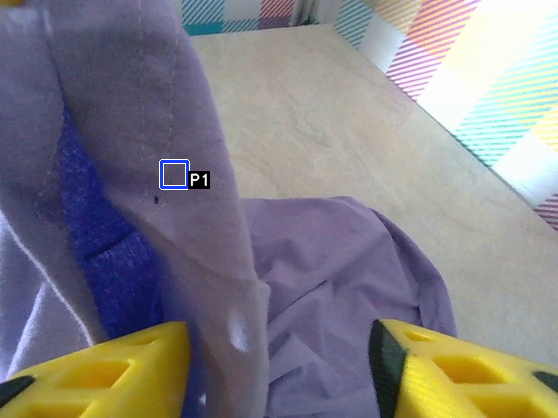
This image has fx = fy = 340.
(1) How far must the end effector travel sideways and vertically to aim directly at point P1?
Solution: 2.3 cm to the left; 4.7 cm up
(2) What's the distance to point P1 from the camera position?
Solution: 7.4 cm
